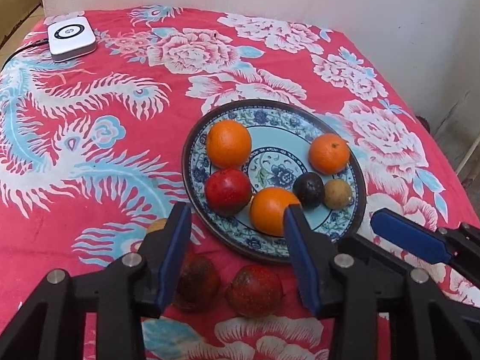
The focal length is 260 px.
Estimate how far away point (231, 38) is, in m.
0.35
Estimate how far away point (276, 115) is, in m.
0.24
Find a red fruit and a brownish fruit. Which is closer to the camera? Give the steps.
Red fruit: at (227, 191), depth ≈ 15.6 cm
Brownish fruit: at (337, 193), depth ≈ 17.8 cm
Comparison: 15.6 < 17.8
Answer: red fruit
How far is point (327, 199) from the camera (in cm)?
18.2
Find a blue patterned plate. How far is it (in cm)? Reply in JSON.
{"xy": [276, 247], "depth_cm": 16.1}
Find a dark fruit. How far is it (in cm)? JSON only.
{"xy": [308, 189], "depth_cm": 17.6}
